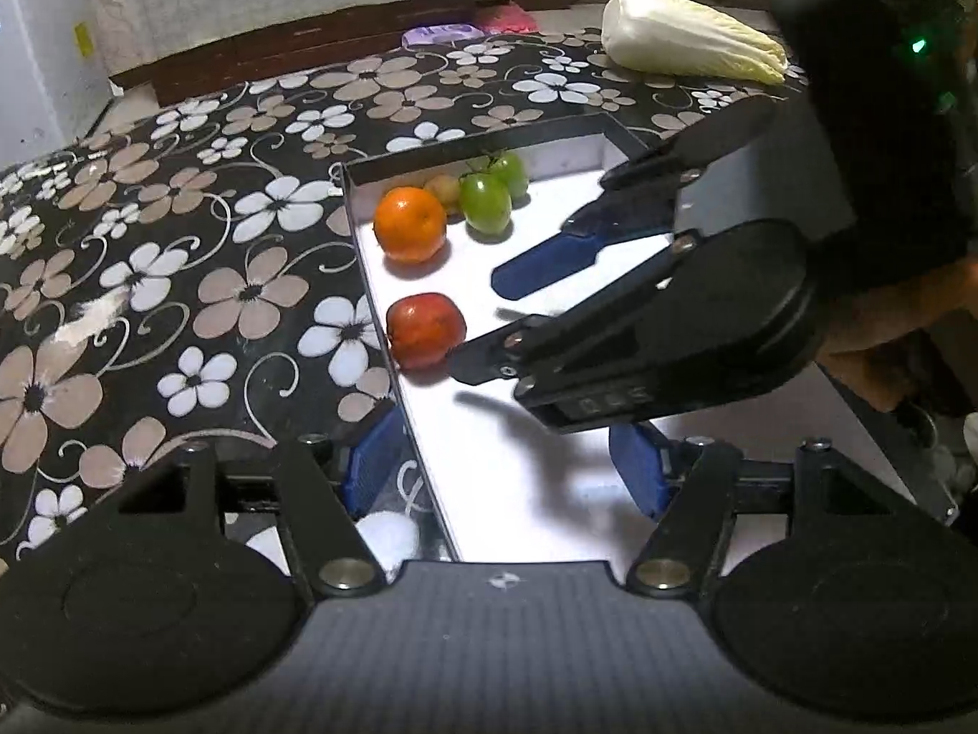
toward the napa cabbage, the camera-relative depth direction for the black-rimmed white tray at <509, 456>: farther
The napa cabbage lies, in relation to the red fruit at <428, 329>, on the right side of it in the image.
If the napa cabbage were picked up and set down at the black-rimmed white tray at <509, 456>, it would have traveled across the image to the left.
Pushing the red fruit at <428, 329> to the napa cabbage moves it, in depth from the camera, farther
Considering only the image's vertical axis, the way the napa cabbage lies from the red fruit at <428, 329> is up.
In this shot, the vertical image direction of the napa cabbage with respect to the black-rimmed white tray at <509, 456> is up.
